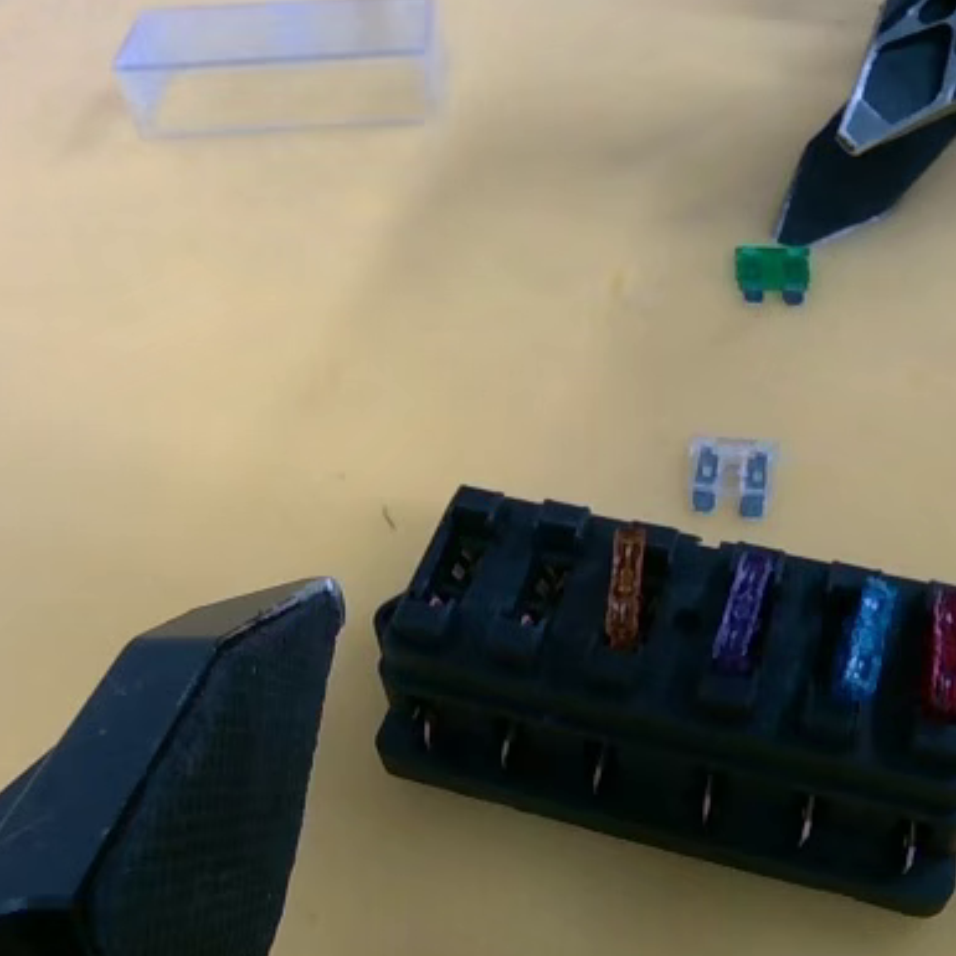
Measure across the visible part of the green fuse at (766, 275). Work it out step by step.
Actual size: about 1.6 cm
Opposite edges: (736, 275), (808, 275)
Size in pixels = 808 - 736 = 72 px
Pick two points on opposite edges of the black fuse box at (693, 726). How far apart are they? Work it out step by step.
Actual size: about 4.6 cm
Opposite edges: (662, 845), (741, 547)
Size in pixels = sqrt((741 - 662)^2 + (845 - 547)^2) = 308 px
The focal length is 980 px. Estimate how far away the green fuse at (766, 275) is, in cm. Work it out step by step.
Depth = focal length * actual size / size in pixels = 980 * 1.6 / 72 = 21.8 cm
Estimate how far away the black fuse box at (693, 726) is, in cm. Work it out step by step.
Depth = focal length * actual size / size in pixels = 980 * 4.6 / 308 = 14.6 cm
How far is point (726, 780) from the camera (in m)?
0.14
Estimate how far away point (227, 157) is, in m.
0.26
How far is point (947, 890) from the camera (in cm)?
13.7
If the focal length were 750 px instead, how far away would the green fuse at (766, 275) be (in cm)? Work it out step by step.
Depth = focal length * actual size / size in pixels = 750 * 1.6 / 72 = 16.7 cm
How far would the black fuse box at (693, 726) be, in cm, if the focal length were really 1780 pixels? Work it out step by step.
Depth = focal length * actual size / size in pixels = 1780 * 4.6 / 308 = 26.6 cm
